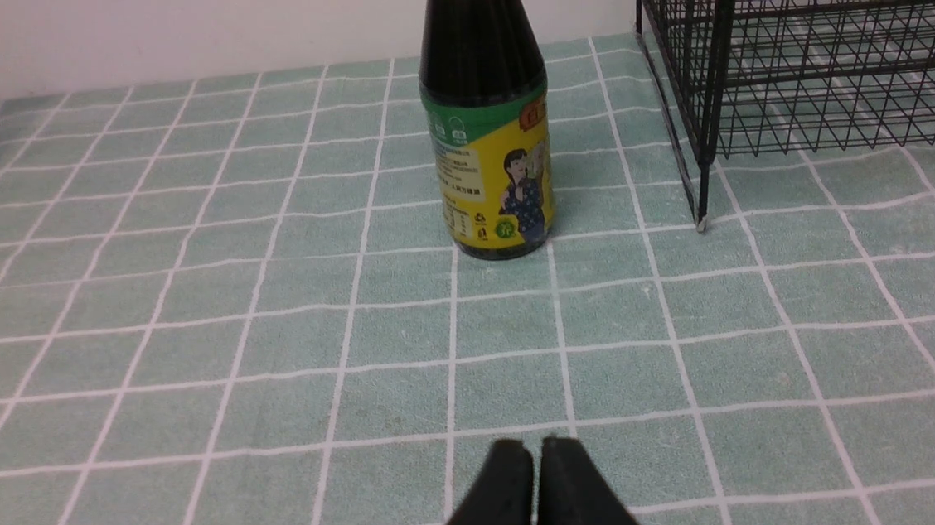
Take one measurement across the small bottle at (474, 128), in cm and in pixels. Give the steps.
Physical size: about 5.3 cm
Endpoints: (429, 131), (546, 125)
Size in pixels = sqrt((546 - 429)^2 + (131 - 125)^2) = 117 px
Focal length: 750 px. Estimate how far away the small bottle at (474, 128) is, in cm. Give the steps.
Depth = focal length * physical size / size in pixels = 750 * 5.3 / 117 = 34.0 cm
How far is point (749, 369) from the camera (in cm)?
30.8
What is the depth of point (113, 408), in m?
0.318
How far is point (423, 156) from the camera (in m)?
0.451
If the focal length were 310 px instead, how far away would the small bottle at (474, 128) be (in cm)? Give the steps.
Depth = focal length * physical size / size in pixels = 310 * 5.3 / 117 = 14.0 cm
